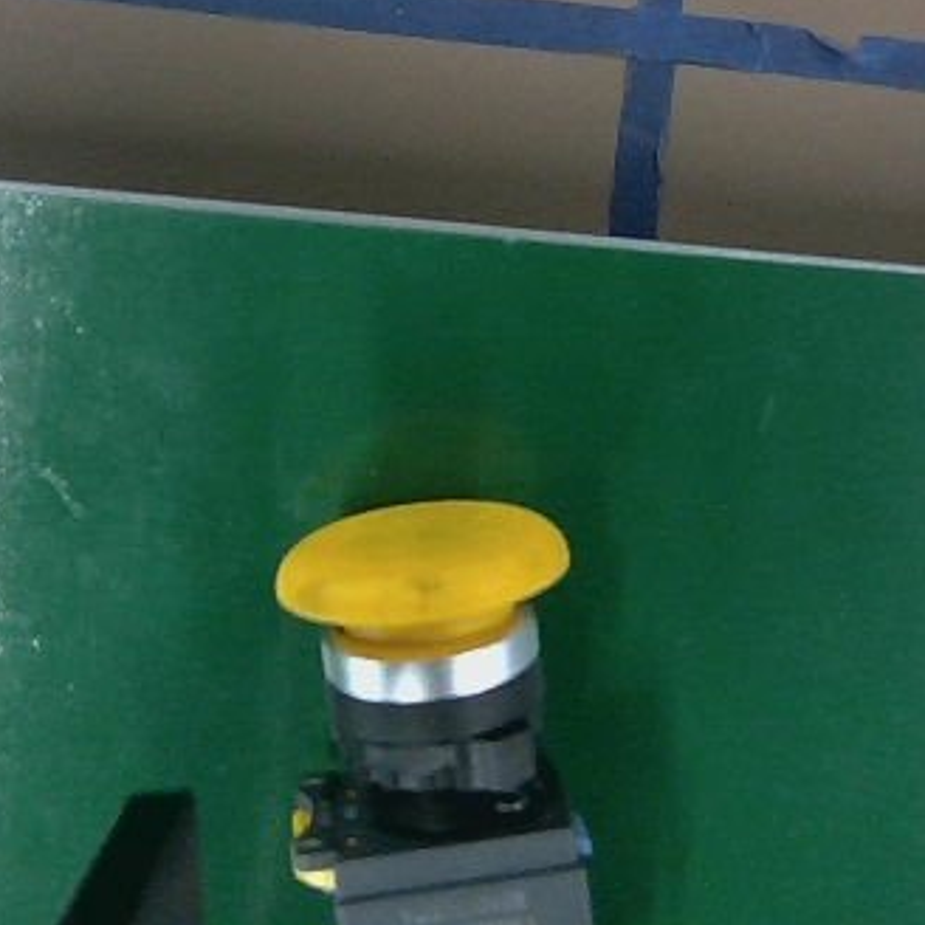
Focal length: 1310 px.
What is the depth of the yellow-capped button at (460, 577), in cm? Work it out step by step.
True size ~ 4.0 cm
Edge pixels: (277, 593), (564, 569)
Size in the image = sqrt((564 - 277)**2 + (593 - 569)**2) = 288 px
Depth = focal length * true size / size in the image = 1310 * 4.0 / 288 = 18.2 cm
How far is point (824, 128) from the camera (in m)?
0.27
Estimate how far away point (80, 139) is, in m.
0.25
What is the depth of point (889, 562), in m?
0.20
